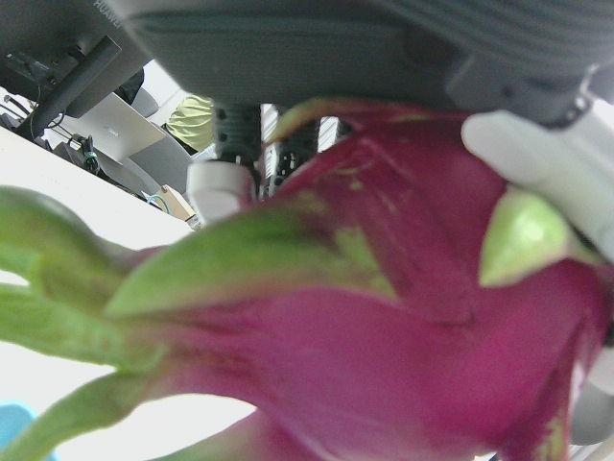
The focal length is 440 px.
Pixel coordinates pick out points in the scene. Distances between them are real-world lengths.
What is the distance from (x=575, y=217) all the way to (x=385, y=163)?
0.038 metres

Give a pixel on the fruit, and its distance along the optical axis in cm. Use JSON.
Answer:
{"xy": [384, 365], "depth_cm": 9.7}

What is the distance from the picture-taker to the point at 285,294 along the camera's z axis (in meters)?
0.097

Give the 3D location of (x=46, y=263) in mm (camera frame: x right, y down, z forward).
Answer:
(-62, 8, 105)

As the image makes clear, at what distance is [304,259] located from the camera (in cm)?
9.5

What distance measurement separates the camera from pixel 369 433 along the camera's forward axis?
102 millimetres

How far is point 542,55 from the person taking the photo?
6.7 centimetres

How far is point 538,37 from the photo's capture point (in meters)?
0.065

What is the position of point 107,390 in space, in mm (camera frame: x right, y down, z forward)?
(-49, 39, 108)

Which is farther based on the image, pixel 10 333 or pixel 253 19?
pixel 10 333

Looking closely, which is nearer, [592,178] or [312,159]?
[592,178]

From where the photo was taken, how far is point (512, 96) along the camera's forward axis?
0.076 meters

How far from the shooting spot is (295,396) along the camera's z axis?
0.104 metres

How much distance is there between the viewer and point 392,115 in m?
0.094

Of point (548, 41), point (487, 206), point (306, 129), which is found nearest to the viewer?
point (548, 41)

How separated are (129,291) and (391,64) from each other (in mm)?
74

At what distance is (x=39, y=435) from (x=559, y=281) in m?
0.130

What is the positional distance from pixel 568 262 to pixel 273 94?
0.233ft
